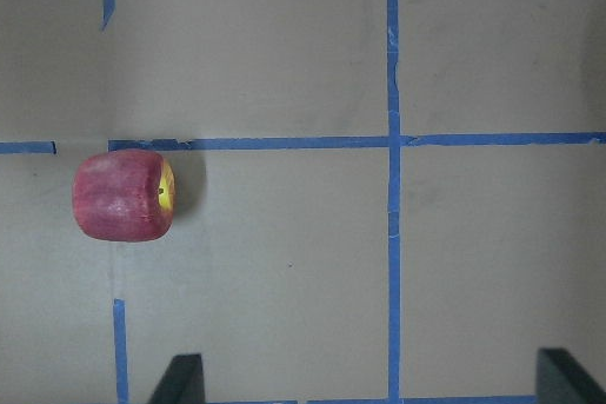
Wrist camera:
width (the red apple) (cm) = 7.6
